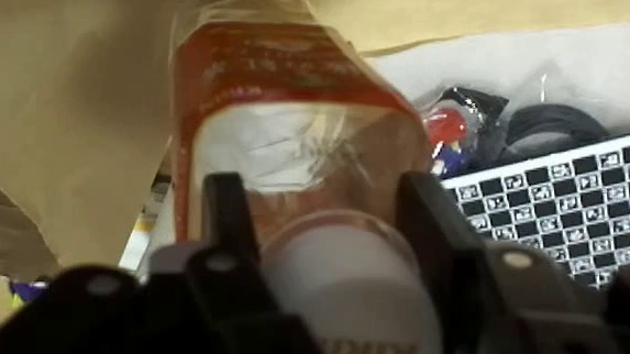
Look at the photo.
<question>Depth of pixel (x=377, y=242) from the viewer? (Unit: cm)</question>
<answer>approx. 15.4 centimeters</answer>
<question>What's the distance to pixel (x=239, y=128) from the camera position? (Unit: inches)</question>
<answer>approx. 7.2 inches</answer>
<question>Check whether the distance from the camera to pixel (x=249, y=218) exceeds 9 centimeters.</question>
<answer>yes</answer>
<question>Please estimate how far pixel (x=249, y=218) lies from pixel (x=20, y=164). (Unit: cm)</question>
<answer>approx. 24.9 centimeters</answer>
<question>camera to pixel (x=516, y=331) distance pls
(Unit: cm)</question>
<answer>approx. 11.6 centimeters</answer>
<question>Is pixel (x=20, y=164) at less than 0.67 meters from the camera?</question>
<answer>yes</answer>
